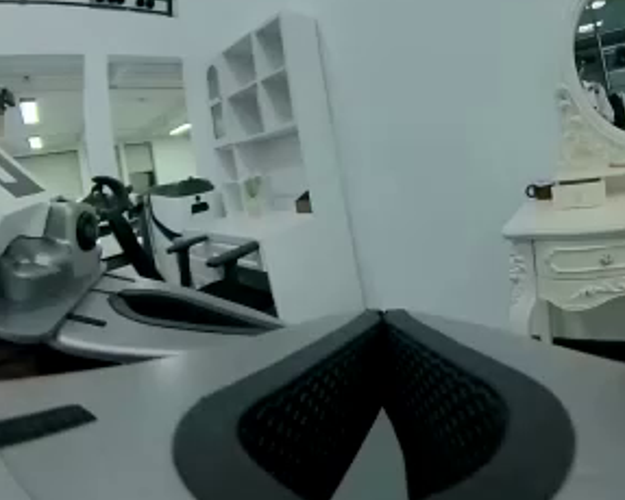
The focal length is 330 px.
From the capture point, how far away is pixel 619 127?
0.766 m

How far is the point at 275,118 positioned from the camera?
1.735 metres

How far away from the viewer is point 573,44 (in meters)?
0.750

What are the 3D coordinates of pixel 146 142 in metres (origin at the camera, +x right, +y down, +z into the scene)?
(-2.170, -1.256, 4.010)

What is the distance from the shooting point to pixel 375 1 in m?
1.263

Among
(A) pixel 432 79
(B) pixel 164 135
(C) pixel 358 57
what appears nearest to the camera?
(A) pixel 432 79

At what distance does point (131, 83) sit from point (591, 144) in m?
4.069

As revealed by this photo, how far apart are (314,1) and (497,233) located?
5.215ft

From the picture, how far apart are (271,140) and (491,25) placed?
136.8 cm

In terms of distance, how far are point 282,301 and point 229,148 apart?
1.101 metres

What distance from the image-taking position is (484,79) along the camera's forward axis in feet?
3.502

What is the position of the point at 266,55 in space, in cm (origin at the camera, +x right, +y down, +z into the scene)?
(-29.8, -105.3, 163.2)

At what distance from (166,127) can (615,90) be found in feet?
14.043

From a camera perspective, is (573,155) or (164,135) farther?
(164,135)

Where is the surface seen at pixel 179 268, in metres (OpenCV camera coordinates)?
(-0.759, 0.125, 1.948)

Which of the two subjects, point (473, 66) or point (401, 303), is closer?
point (473, 66)

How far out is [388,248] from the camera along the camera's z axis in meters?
1.751

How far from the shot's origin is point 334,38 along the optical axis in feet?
4.952

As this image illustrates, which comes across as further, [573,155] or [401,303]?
[401,303]

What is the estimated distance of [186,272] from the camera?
195.6 cm

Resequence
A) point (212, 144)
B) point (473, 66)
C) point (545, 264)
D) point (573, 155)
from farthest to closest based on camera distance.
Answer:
point (212, 144), point (473, 66), point (573, 155), point (545, 264)

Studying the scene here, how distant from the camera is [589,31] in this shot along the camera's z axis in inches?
27.74

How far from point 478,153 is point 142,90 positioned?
12.299ft
